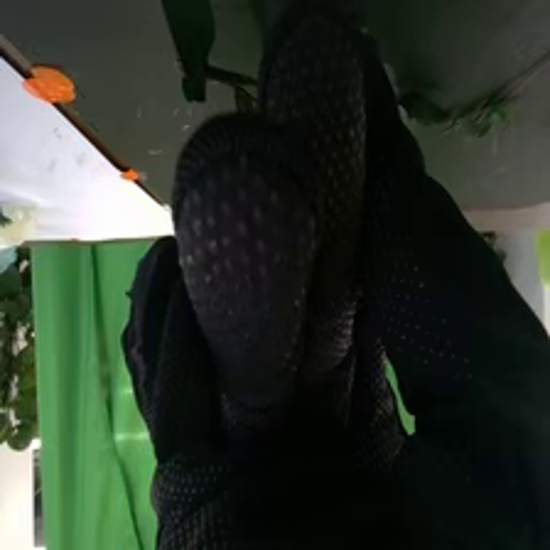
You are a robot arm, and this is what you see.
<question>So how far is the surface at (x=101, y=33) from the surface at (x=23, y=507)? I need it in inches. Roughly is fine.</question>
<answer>154 inches</answer>
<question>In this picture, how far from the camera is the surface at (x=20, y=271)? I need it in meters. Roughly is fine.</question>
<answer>2.43 meters</answer>
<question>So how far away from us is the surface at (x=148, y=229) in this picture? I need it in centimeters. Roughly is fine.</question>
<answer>35 centimeters</answer>
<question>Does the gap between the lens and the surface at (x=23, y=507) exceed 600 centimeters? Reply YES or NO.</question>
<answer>NO</answer>
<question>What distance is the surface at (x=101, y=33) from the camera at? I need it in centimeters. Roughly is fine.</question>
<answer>10 centimeters</answer>
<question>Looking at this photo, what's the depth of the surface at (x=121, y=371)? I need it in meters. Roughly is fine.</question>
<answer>1.25 meters</answer>
